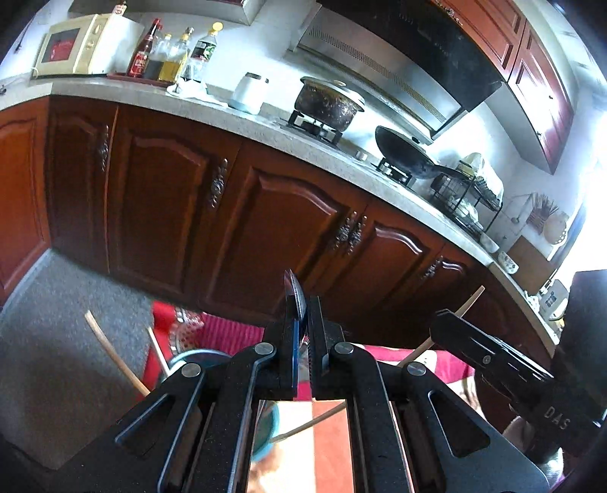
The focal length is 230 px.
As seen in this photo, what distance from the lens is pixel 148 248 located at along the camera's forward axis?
69.5 centimetres

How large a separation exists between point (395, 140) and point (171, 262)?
93.8 centimetres

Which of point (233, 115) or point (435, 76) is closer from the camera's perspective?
point (233, 115)

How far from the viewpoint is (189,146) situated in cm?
52.7

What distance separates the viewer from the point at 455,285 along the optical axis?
0.941 metres

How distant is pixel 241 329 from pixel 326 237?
0.461m

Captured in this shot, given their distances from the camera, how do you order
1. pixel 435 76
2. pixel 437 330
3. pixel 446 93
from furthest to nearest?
pixel 446 93 → pixel 435 76 → pixel 437 330

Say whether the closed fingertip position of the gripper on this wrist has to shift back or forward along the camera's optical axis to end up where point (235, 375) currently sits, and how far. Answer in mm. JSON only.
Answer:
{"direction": "back", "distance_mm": 66}

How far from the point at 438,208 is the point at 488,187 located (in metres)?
0.374

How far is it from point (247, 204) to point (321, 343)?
0.605 m

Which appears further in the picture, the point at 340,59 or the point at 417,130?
the point at 417,130

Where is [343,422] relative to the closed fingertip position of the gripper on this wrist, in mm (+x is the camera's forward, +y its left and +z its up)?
(183, -75, -264)

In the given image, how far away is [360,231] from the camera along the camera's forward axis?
727 millimetres

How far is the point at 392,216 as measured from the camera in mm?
702

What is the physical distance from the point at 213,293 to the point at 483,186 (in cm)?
151.1

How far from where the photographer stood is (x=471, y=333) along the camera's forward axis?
0.296 feet

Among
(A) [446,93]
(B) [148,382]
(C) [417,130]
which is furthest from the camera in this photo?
(C) [417,130]

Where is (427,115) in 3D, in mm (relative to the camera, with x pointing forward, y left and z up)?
(928, -654, 681)

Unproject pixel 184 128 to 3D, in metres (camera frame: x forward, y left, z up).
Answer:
(0.495, 0.299, 0.309)

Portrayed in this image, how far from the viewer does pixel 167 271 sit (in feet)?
2.489

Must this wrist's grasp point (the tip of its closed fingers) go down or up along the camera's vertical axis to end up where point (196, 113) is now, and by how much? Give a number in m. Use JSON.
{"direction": "up", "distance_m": 0.366}

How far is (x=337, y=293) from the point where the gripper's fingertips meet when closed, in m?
0.779

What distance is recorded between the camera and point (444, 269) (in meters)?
0.870

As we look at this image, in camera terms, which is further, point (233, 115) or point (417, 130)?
point (417, 130)

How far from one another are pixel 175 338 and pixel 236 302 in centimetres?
57.4

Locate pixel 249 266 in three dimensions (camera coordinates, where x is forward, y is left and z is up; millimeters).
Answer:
(772, 169, -64)

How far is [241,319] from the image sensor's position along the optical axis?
3.061ft
